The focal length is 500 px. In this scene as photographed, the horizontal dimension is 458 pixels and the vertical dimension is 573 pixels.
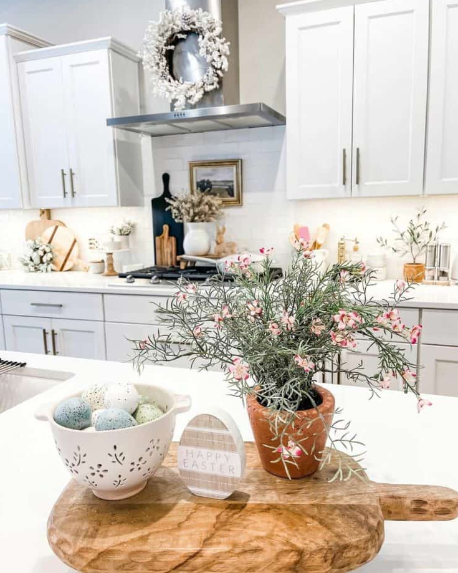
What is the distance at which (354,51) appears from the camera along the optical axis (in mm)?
2568

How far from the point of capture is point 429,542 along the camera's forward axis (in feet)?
2.43

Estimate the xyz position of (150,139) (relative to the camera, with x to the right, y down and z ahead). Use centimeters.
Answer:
(-54, -102, 341)

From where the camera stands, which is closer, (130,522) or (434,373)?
(130,522)

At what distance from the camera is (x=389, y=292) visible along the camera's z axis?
2505 mm

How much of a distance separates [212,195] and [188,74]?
0.79 metres

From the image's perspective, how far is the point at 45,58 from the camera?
317cm

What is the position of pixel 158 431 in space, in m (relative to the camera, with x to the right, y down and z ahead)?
(-0.10, 0.21, 0.71)

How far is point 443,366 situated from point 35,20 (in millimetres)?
3619

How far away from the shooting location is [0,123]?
334cm

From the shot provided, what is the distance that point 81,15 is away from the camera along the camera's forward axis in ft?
11.5

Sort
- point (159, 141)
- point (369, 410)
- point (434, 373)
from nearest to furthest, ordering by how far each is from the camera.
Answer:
point (369, 410) < point (434, 373) < point (159, 141)

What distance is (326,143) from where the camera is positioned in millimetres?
2697

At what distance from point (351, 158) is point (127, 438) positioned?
2.32 metres

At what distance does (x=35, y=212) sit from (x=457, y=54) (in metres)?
3.03

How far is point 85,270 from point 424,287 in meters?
2.35

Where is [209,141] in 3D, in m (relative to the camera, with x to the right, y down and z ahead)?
(-0.13, -0.95, 3.26)

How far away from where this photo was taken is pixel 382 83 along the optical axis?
2554 millimetres

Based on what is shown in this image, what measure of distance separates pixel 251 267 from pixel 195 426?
27cm

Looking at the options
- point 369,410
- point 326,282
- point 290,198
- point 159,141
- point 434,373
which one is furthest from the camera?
point 159,141

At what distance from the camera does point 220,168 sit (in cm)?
324

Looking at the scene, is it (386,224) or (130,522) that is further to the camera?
(386,224)

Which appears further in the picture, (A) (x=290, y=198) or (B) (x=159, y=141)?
(B) (x=159, y=141)
